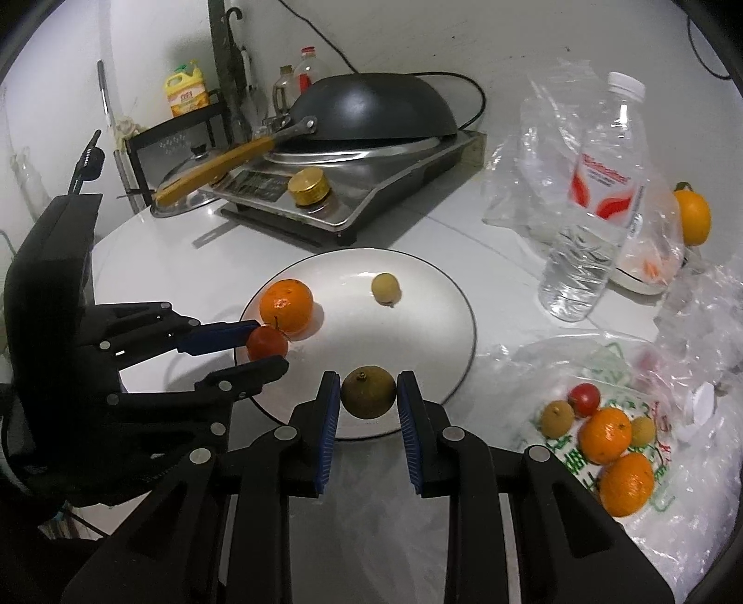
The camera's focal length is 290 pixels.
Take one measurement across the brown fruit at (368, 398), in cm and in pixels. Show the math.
True size ≈ 2.4 cm
Endpoints: (366, 365), (370, 419)
Apparent size = √((370 - 366)² + (419 - 365)²) = 54 px
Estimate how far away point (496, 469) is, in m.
0.065
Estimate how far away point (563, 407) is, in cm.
14.6
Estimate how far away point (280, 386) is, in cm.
18.8
